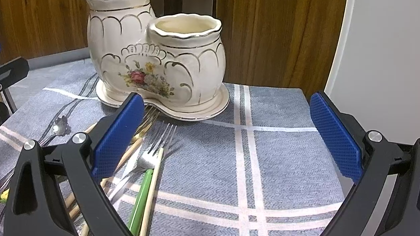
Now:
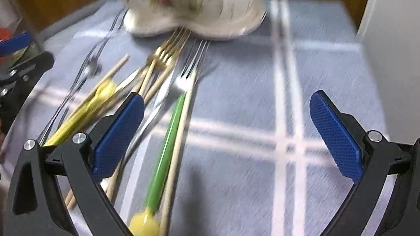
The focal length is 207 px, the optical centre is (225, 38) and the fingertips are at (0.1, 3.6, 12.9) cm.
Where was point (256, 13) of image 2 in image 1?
[221, 99]
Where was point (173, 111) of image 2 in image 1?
[142, 181]
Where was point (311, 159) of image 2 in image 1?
[273, 227]
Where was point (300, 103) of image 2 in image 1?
[260, 180]
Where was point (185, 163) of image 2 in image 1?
[154, 228]
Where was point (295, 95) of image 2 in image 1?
[255, 174]
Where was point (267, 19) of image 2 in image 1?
[230, 105]
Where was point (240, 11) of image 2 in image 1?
[207, 98]
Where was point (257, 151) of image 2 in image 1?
[221, 220]
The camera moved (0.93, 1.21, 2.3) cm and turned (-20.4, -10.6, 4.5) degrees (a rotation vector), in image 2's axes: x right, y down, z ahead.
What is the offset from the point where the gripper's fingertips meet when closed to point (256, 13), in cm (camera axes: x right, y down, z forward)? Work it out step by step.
Match in image 1: (221, 99)
Lens distortion: small
Corrected for the turn = (221, 99) rotated by (20.4, 10.6, -4.5) degrees = (261, 22)
Disparity in y = 22 - 13 = 9 px, too small to triangulate
Depth: about 23.6 cm
Right of the camera: about 3.7 cm
Down from the camera: about -2.9 cm
From the fingertips = (right, down, depth) - fingertips = (3.7, -2.9, 23.6) - (0.1, 3.6, 12.9) = (3.6, -6.5, 10.7) cm
Between the fingers? no
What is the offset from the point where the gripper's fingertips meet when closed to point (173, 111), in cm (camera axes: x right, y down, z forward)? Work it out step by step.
Match in image 1: (142, 181)
Lens distortion: too large to triangulate
Depth: about 17.6 cm
Right of the camera: about -4.7 cm
Down from the camera: about 6.7 cm
From the fingertips = (right, down, depth) - fingertips = (-4.7, 6.7, 17.6) - (0.1, 3.6, 12.9) = (-4.8, 3.1, 4.7) cm
Between the fingers? no
